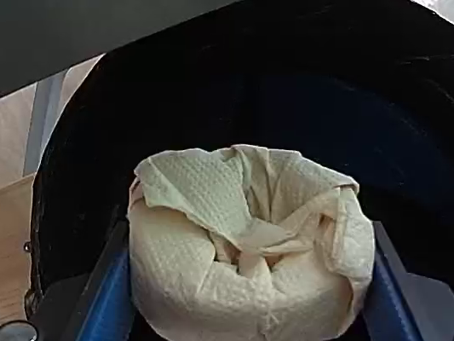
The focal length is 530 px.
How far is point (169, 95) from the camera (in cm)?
23.6
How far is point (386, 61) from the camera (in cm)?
24.7
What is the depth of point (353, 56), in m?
0.250
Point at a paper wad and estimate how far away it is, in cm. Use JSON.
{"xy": [252, 257], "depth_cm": 9.8}
